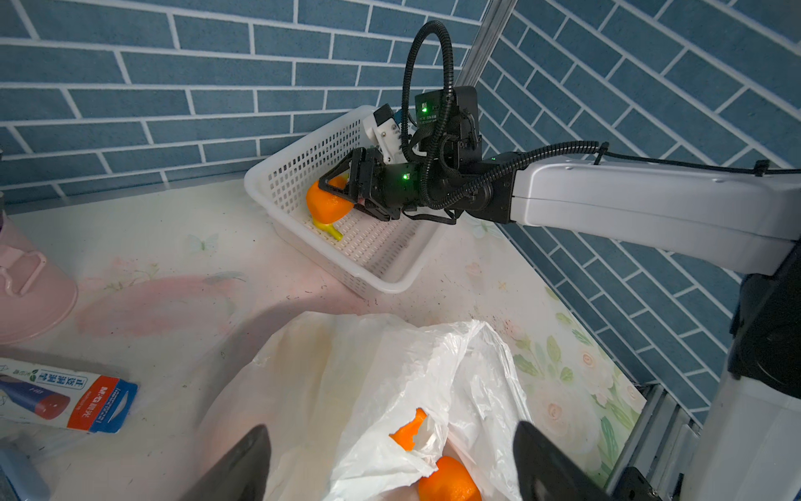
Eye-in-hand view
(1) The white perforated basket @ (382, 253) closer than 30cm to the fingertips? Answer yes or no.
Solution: no
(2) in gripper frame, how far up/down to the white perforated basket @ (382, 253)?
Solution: down 12.0cm
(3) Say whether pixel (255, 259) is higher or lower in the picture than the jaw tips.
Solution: higher
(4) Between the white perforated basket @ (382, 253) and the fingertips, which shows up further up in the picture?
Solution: the white perforated basket @ (382, 253)
